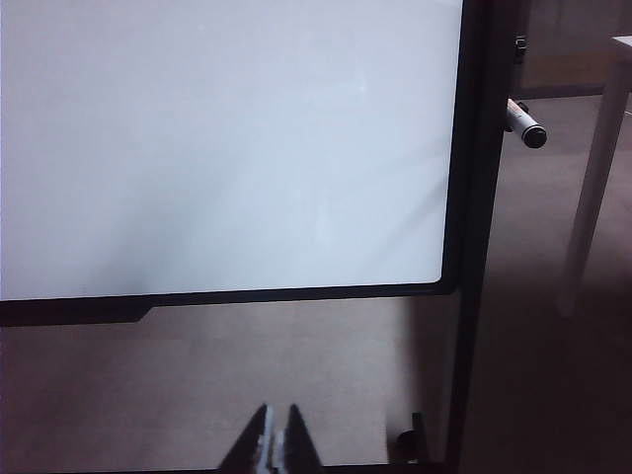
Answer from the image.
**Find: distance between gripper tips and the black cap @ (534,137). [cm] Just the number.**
31.5

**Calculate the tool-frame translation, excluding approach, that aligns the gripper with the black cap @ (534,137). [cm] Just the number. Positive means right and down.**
(16.3, 3.2)

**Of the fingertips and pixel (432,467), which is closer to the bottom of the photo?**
pixel (432,467)

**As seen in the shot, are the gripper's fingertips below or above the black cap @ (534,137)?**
below

